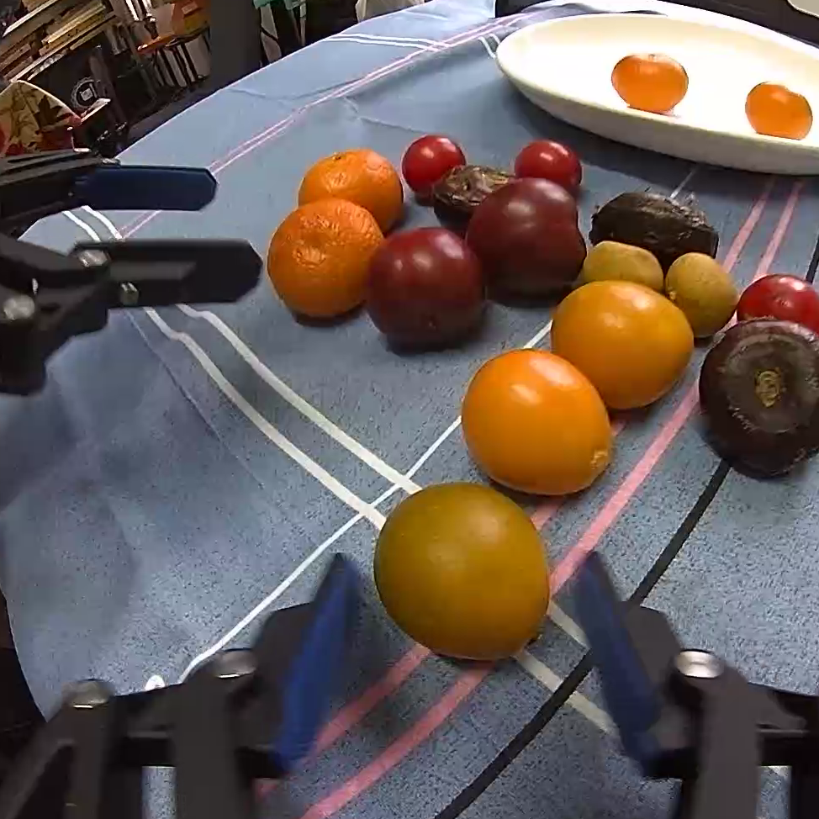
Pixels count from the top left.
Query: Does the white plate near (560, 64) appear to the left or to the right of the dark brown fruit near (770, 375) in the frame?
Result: left
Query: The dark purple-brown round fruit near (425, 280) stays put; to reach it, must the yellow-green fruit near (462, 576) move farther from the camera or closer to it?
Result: farther
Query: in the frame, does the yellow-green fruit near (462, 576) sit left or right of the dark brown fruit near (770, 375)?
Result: left
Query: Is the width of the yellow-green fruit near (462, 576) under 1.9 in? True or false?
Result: true
